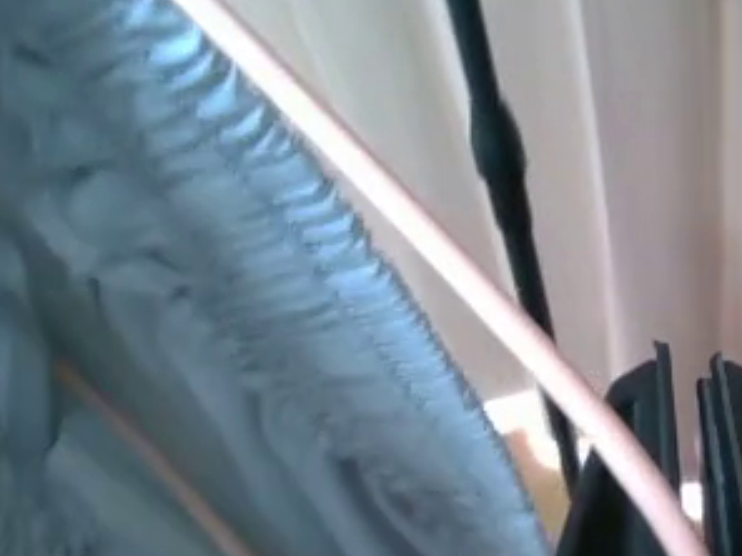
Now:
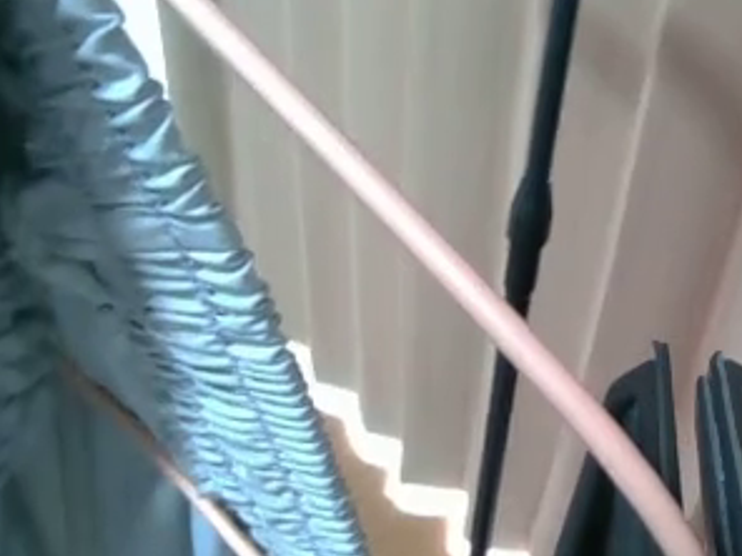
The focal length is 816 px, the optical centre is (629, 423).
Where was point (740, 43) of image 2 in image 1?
out of view
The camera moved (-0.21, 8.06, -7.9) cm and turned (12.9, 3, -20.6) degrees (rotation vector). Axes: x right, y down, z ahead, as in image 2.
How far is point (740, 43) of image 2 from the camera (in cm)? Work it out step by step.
In image 1: out of view, so can't triangulate
Depth ≈ 69.0 cm
